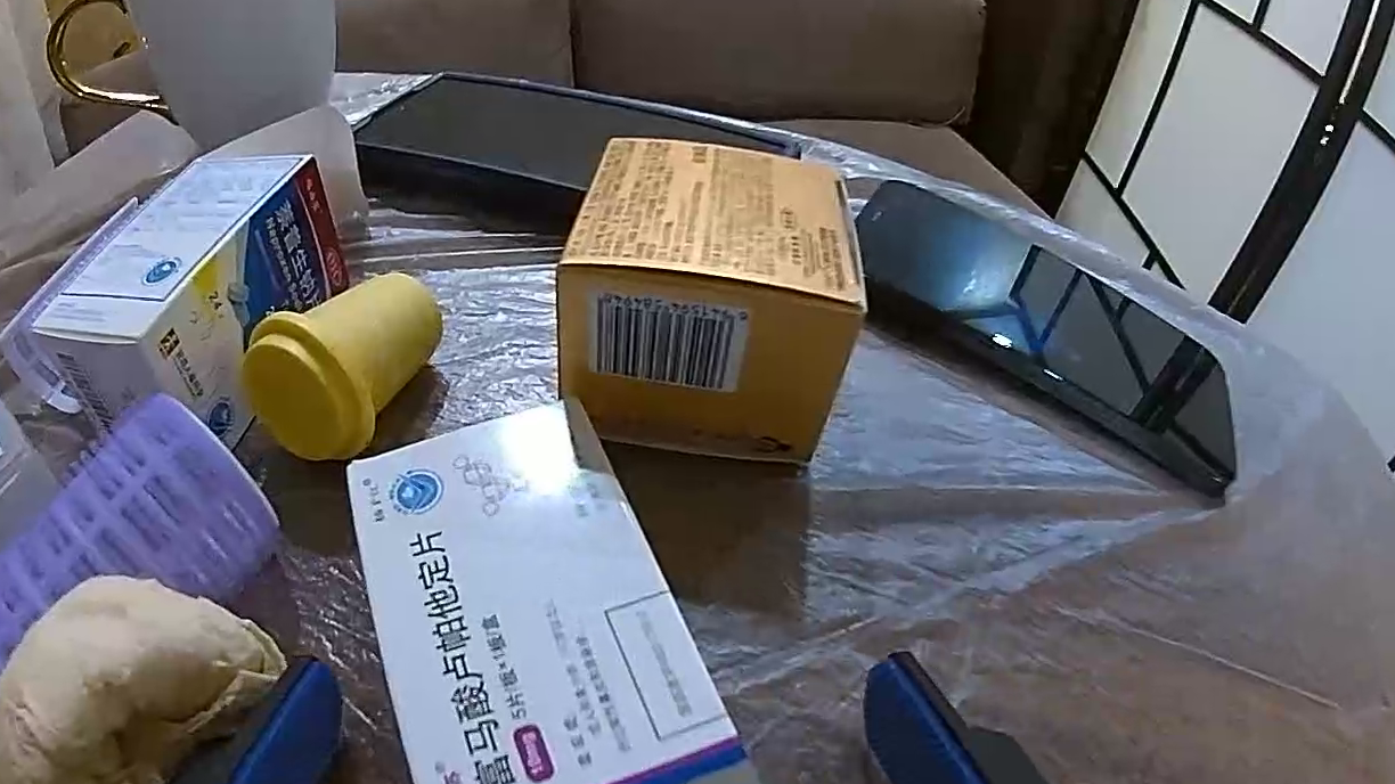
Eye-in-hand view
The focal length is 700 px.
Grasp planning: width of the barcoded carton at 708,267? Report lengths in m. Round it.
0.06 meters.

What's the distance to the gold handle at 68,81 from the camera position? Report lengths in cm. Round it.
20 centimeters.

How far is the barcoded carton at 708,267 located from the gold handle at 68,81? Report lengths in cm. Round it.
30 centimeters.

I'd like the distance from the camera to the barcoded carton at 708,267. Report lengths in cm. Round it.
12 centimeters.

